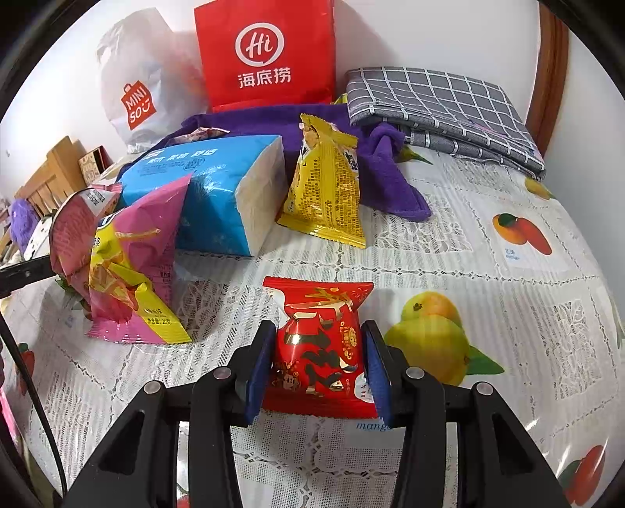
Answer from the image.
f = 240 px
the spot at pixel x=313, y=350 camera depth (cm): 9.6
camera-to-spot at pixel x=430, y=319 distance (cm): 12.6
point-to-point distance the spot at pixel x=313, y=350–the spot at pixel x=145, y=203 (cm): 11.7
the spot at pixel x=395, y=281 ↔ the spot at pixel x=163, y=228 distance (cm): 14.2
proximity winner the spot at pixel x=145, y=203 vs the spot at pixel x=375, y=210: spot at pixel x=145, y=203
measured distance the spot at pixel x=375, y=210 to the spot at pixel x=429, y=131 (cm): 18.0
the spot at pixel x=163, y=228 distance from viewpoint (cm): 11.4
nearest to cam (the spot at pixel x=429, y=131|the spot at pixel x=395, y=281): spot at pixel x=395, y=281
